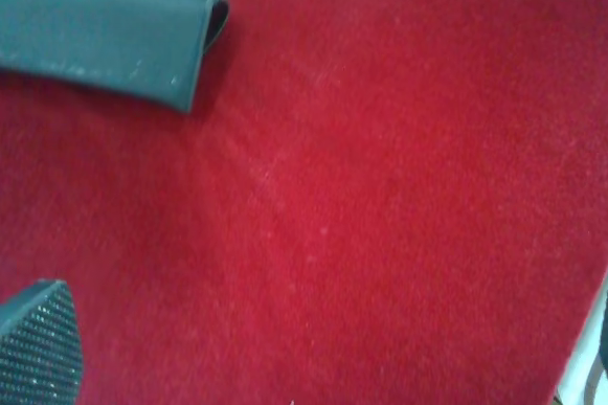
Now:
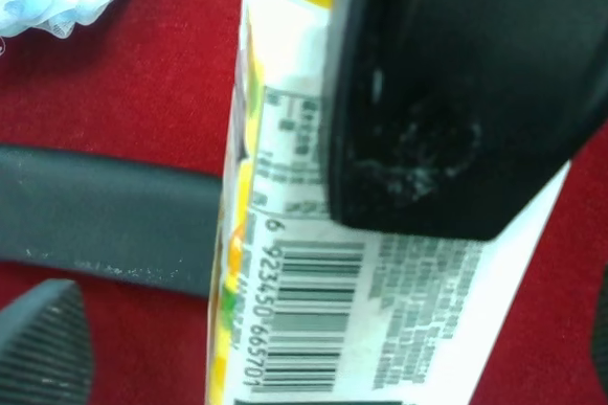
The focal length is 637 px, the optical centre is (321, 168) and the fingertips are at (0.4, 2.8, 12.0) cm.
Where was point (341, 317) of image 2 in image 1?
out of view
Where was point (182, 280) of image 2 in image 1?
[140, 82]
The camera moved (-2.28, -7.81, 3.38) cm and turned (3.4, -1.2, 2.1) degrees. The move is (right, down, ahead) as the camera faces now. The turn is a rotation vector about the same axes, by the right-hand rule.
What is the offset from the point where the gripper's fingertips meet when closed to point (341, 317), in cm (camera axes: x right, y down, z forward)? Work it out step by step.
In image 1: out of view, so can't triangulate
Depth by eye ≈ 11.7 cm
Right of the camera = (x − centre x) × depth ÷ focal length = (341 − 321) × 11.7 ÷ 637 = 0.4 cm
Down from the camera = (y − centre y) × depth ÷ focal length = (317 − 168) × 11.7 ÷ 637 = 2.7 cm
From the fingertips = (right, down, depth) − fingertips = (0.4, 2.7, 11.7) − (0.4, 2.8, 12.0) = (0.0, -0.1, -0.3) cm
Would the fingertips close on that exact spot? yes
